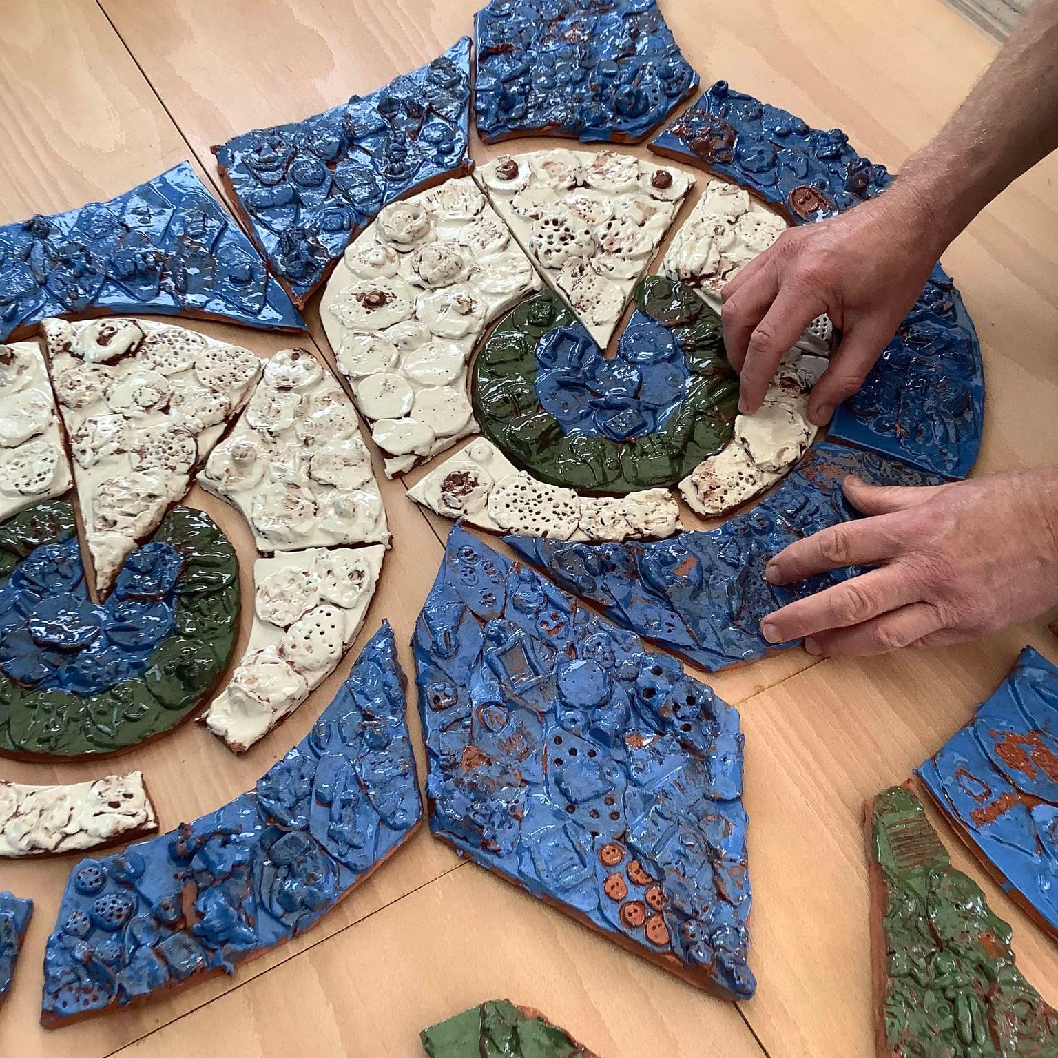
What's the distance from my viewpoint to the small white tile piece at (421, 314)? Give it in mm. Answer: 829
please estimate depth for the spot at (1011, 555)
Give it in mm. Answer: 707
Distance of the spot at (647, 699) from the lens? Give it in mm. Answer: 722
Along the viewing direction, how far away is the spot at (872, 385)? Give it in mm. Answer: 814
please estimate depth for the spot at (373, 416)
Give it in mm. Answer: 802
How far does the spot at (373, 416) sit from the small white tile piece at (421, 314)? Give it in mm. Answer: 71
